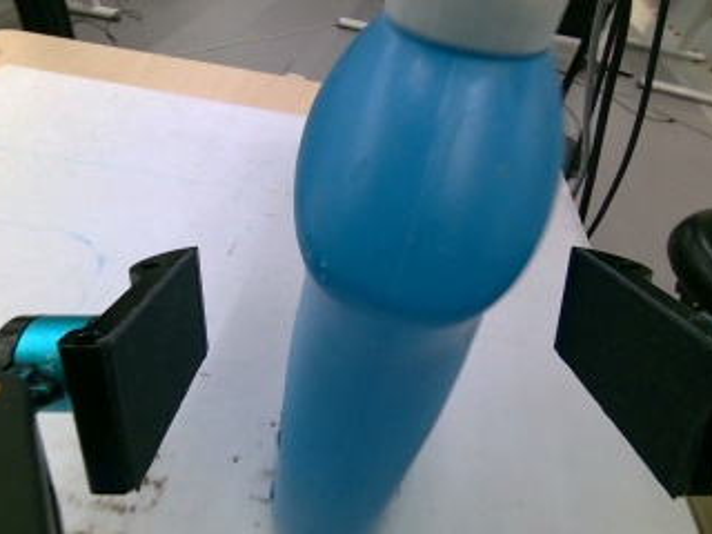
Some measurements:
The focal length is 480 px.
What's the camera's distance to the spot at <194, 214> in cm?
31.8

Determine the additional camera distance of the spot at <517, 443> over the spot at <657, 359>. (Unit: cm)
15.6

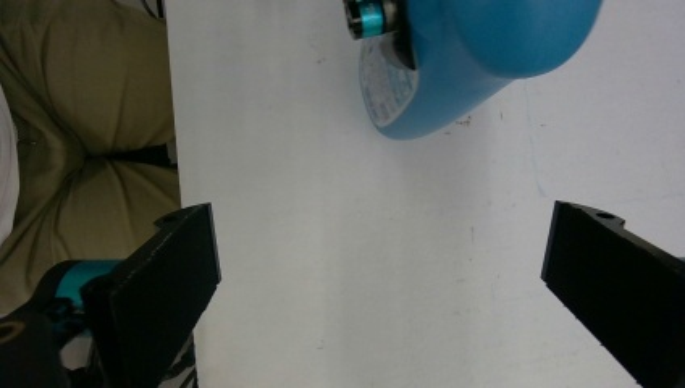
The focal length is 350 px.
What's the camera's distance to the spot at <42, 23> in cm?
38.1

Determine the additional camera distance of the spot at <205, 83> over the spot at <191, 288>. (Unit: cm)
20.0

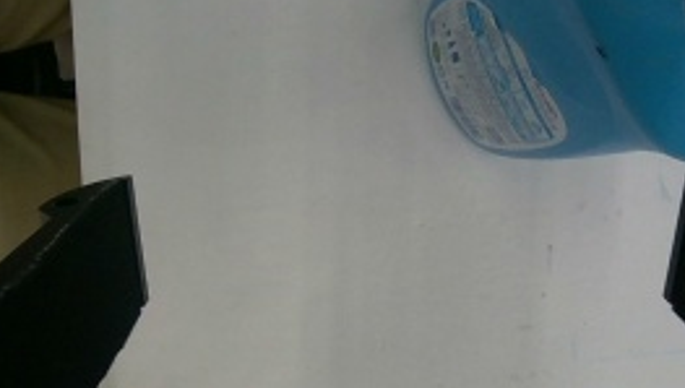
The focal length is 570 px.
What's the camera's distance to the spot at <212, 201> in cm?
28.3

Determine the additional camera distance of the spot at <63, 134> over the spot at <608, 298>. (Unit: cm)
11.2

